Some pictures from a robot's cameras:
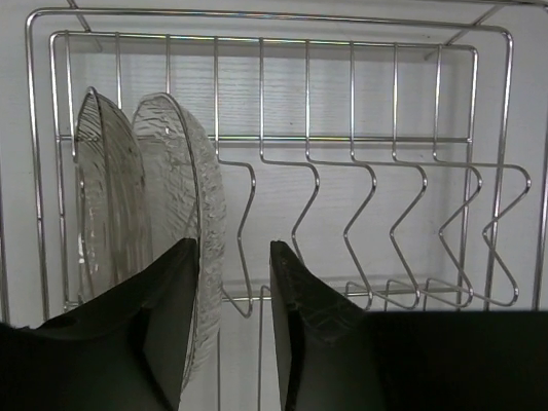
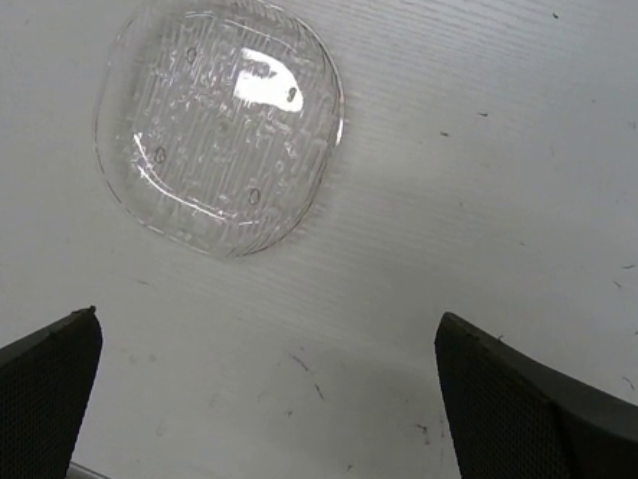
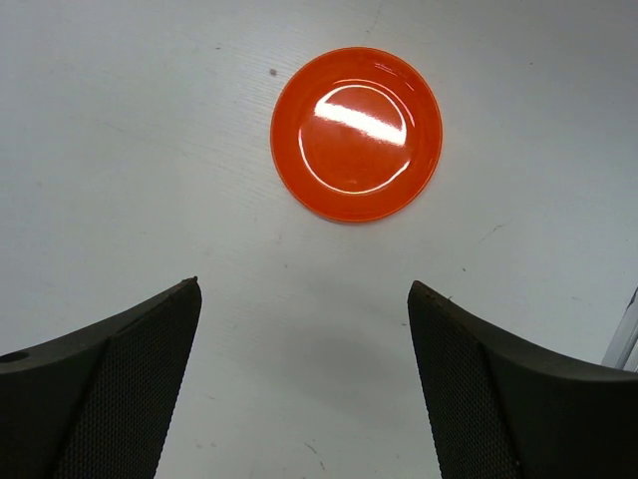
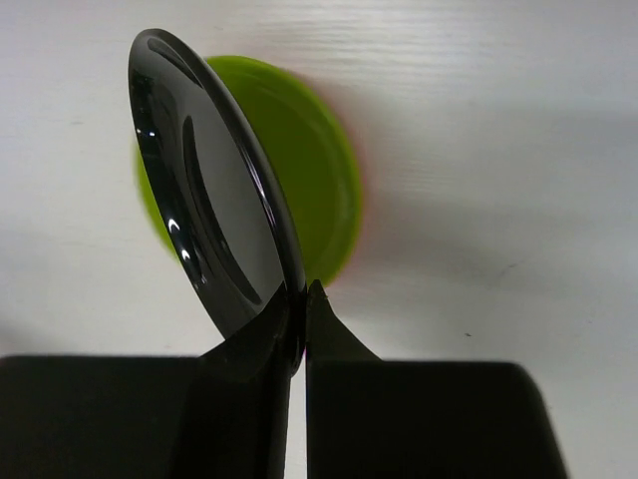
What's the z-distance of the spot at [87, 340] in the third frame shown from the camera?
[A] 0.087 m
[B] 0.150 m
A
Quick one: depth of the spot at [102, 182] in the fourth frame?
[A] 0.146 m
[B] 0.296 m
B
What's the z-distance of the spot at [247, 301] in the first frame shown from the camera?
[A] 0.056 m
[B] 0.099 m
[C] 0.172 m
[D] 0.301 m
D
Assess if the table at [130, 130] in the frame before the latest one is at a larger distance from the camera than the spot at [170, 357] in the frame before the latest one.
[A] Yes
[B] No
A
